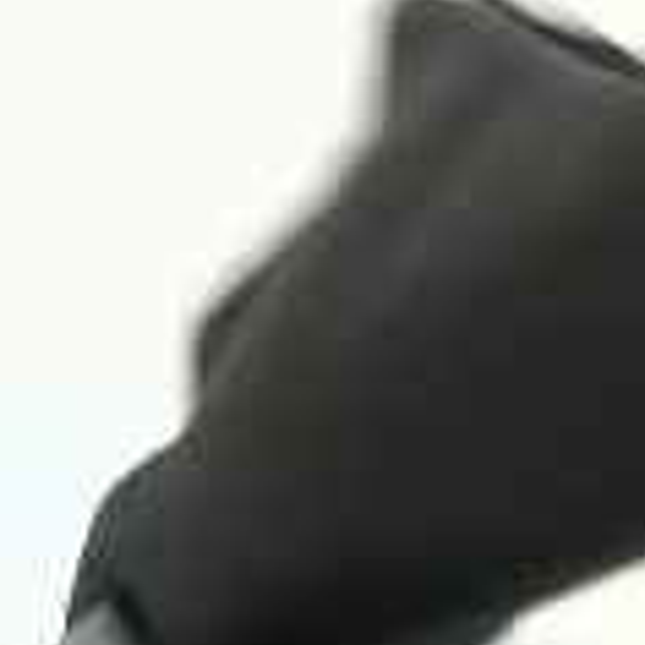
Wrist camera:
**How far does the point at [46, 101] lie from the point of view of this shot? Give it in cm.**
It's about 53.9cm away.

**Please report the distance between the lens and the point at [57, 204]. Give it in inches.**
21.1in.

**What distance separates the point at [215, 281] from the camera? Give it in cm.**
About 48.1cm from the camera.

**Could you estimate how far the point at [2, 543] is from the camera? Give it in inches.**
I'd say 21.8in.

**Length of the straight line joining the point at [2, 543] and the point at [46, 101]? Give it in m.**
Roughly 0.199m.

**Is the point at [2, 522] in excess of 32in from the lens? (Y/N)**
N

